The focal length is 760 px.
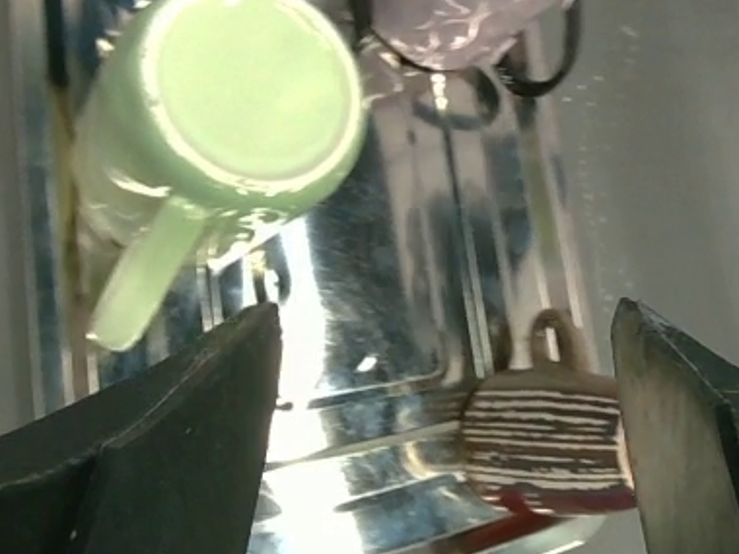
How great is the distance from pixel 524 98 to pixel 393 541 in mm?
235

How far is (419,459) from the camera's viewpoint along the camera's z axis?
34.5cm

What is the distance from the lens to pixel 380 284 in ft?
1.149

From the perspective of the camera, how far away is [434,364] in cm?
35.7

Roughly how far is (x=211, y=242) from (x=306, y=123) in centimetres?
5.3

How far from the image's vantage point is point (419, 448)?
13.64 inches

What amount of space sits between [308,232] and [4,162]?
120 mm

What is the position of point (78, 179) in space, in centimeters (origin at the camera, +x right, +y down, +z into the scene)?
(-10.7, -3.6, 28.9)

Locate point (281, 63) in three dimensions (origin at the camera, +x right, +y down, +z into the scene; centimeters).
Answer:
(-2.8, -6.9, 24.4)

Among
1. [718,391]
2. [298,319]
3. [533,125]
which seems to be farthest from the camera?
[533,125]

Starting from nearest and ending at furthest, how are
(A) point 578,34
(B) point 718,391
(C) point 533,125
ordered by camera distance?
(B) point 718,391 < (A) point 578,34 < (C) point 533,125

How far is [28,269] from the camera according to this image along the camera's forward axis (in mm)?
282

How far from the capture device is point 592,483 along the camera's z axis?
0.974 feet

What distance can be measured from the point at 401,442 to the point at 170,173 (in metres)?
0.171

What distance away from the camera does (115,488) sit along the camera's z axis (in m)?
0.082

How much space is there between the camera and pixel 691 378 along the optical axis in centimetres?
10.1

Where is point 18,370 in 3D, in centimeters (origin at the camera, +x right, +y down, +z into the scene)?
(-12.2, 3.2, 27.9)

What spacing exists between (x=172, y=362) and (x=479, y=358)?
0.268 meters

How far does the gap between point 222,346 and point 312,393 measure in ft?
0.688

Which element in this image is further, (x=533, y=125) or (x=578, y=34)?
(x=533, y=125)

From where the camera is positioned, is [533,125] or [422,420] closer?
[422,420]

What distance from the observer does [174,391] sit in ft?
0.337

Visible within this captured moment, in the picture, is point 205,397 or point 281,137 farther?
point 281,137
